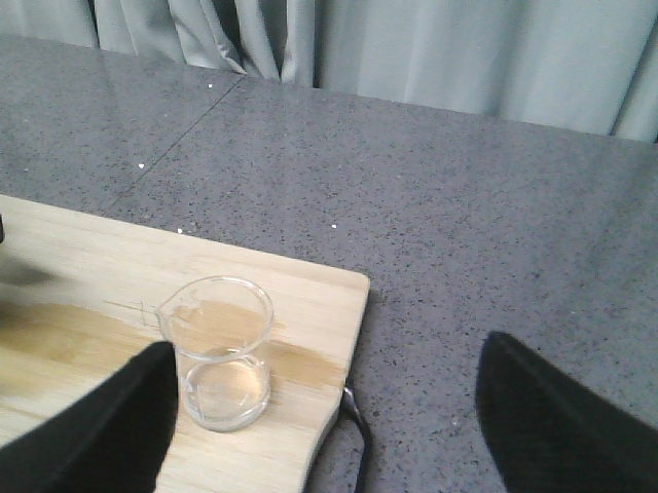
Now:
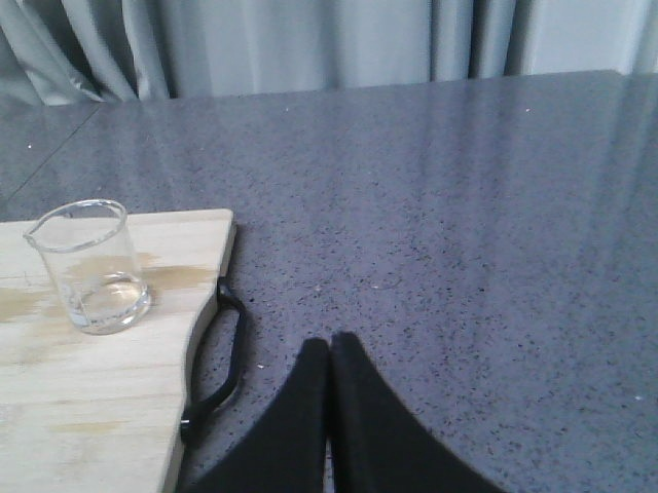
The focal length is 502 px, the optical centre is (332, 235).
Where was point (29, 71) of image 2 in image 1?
[179, 24]
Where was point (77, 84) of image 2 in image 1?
[223, 52]
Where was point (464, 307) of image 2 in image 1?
out of view
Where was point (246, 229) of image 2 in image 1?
[377, 300]
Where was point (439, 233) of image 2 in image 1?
[613, 381]
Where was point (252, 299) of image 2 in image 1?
[376, 412]
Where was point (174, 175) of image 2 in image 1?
[306, 195]
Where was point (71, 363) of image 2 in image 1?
[175, 464]
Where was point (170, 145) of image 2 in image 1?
[306, 151]
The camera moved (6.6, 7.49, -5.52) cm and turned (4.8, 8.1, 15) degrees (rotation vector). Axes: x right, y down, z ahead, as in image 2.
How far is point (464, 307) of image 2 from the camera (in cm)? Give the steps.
Same point in image 1: out of view, so can't triangulate
Estimated depth ≈ 31.0 cm
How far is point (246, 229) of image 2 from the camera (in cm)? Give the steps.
Same point in image 1: (377, 300)
Lens distortion: small
Without the rotation = (377, 300) rotated by (-4.8, -8.1, -15) degrees = (328, 338)
Shift in y = 338 − 229 = 109 px
Pixels from centre = 338 − 235 = 103 px
Depth = (focal length × move down − pixels from centre × move ahead) / shift = (502 × 7.49 − 103 × (-5.52)) / 109 = (3759.98 − (-568.56)) / 109 = 4328.54 / 109 = 39.7 cm
